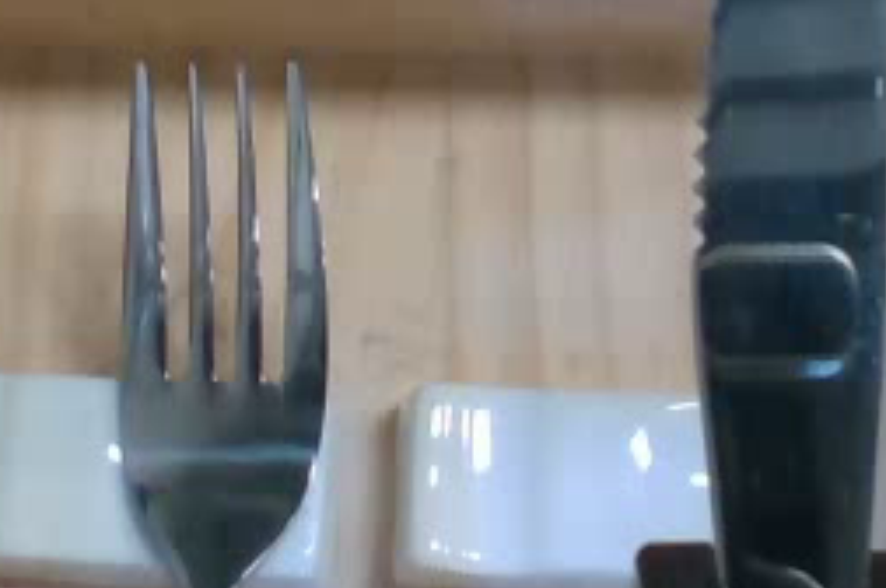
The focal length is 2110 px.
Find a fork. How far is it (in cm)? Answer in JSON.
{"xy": [222, 456], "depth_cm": 32.6}
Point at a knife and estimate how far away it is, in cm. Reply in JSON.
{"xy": [789, 274], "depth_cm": 17.0}
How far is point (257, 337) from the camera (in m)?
0.331
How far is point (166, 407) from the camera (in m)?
0.329
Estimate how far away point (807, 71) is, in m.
0.169
